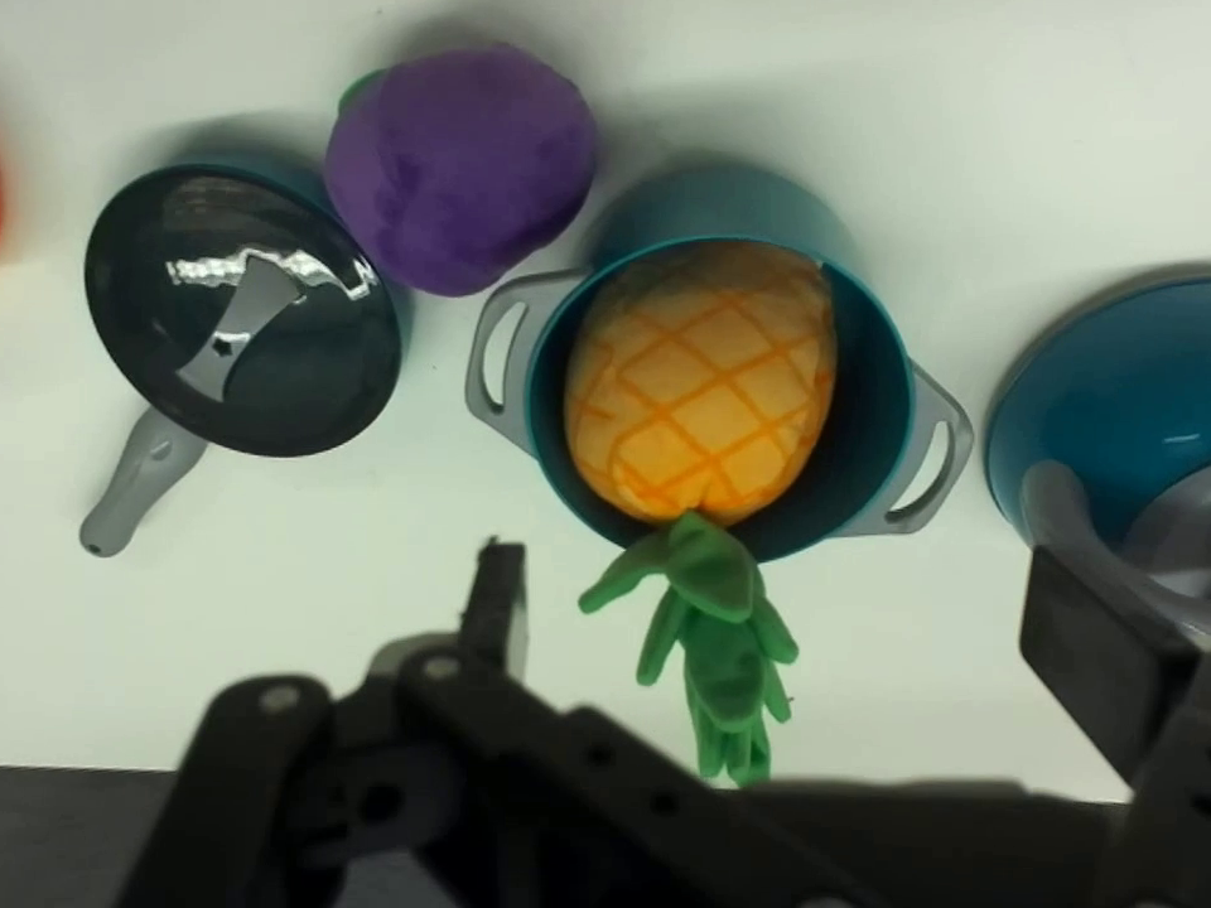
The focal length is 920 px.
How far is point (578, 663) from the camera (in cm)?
44.4
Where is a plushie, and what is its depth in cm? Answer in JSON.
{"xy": [708, 380], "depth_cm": 24.7}
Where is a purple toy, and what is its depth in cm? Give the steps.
Pixel: (463, 164)
Opposite edges: (353, 237), (567, 79)
Size in pixels = √((567 − 353)² + (237 − 79)²) = 266 px
True size ≈ 7.9 cm
Depth = focal length × true size ÷ size in pixels = 920 × 7.9 ÷ 266 = 27.3 cm
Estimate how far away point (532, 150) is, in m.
0.262
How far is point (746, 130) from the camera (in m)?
0.305
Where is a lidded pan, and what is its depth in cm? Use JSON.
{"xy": [249, 327], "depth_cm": 31.3}
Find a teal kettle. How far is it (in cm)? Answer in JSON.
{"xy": [1182, 380], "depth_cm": 28.8}
